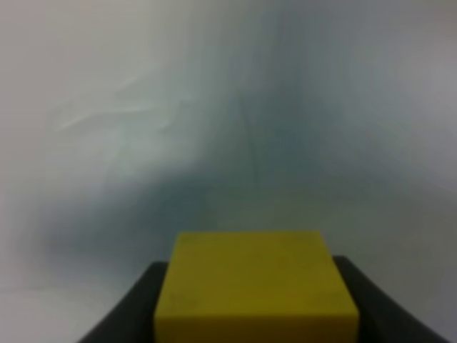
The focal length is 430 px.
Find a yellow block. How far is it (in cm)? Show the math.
Location: (240, 287)
Edges: (163, 287), (345, 287)
Apparent size = 345 - 163 = 182 px
Actual size ≈ 3.9 cm
Depth = focal length × actual size / apparent size = 430 × 3.9 / 182 = 9.2 cm
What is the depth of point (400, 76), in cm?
13.7
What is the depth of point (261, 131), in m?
0.140
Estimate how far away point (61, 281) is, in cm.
14.6
